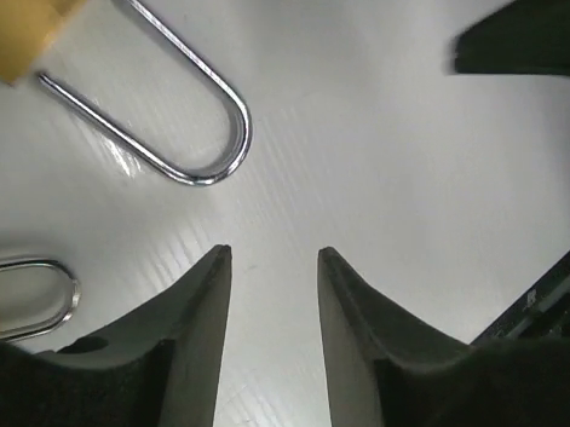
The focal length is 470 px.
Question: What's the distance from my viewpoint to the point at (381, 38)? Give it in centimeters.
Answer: Roughly 22.8 centimeters from the viewpoint.

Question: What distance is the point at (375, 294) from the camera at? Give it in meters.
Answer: It's 0.106 meters away.

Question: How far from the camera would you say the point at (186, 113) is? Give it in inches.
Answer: Its depth is about 7.4 inches.

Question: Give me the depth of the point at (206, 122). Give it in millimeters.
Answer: That's 192 millimeters.

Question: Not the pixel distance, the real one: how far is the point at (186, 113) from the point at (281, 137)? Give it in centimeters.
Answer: Somewhere around 4.4 centimeters.

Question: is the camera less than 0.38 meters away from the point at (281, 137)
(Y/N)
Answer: Y

